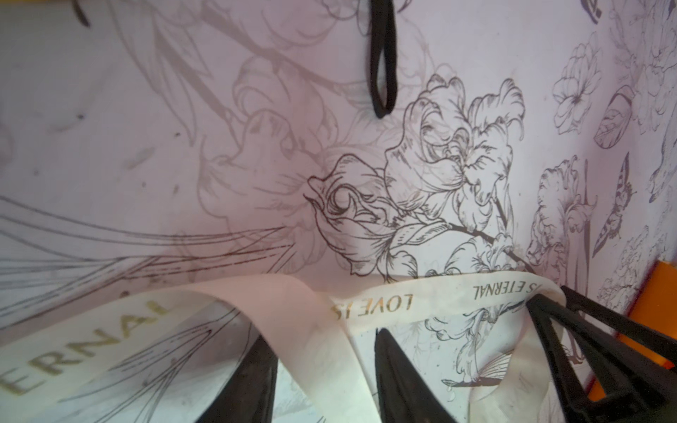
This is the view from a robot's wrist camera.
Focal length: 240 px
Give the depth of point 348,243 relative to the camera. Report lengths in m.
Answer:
0.105
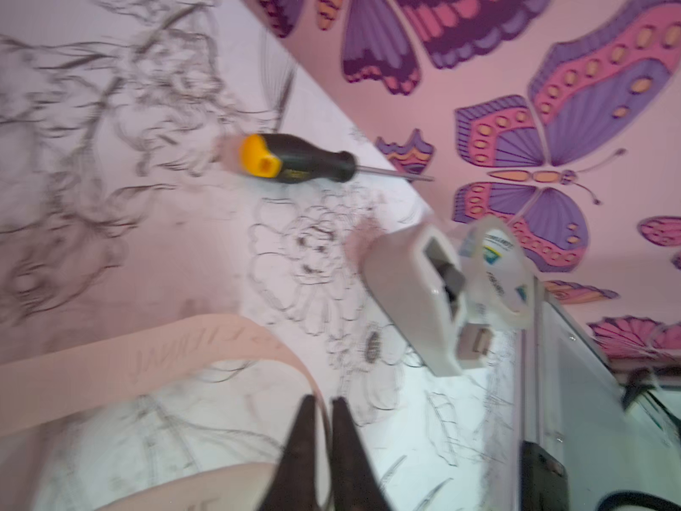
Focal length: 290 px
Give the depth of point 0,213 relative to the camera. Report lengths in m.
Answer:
0.114
